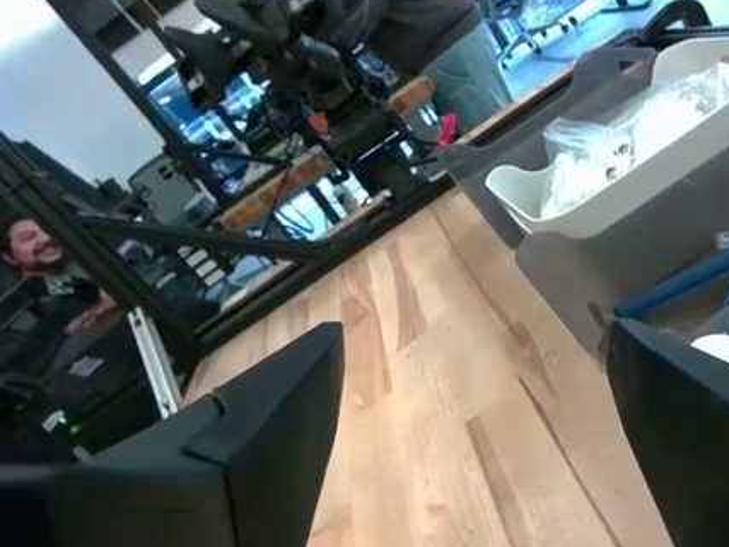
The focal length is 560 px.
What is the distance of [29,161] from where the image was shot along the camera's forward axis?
0.693m

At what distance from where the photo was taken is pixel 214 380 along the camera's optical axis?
0.690m

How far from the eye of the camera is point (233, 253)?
0.721 metres

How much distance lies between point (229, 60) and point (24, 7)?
4326mm

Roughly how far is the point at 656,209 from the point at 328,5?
0.345 metres

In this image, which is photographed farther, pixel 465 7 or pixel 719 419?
pixel 465 7

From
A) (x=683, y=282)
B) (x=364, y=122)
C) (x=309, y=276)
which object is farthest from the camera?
(x=309, y=276)

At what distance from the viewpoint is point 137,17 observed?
4285 mm

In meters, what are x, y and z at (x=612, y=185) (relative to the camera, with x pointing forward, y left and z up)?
(0.297, -0.139, 0.049)

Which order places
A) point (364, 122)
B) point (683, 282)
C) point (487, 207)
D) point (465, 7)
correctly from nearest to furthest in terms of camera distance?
point (683, 282), point (487, 207), point (364, 122), point (465, 7)

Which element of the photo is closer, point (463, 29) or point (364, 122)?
point (364, 122)

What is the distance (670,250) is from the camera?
314 millimetres

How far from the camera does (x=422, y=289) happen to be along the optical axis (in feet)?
1.760

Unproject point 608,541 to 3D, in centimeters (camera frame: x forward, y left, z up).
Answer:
(23.1, -10.5, -11.6)

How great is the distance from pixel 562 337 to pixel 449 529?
0.454 ft

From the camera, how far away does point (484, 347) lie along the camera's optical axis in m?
0.399

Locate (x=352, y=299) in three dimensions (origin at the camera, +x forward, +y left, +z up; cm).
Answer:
(62.5, 1.1, -2.9)

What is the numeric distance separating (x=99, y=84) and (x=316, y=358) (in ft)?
15.007

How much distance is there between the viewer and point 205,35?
0.500 m

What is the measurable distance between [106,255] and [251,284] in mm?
208

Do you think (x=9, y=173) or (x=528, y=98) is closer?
(x=9, y=173)

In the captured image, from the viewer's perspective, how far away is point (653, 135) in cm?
34.3

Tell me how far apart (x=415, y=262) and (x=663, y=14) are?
1.434 feet
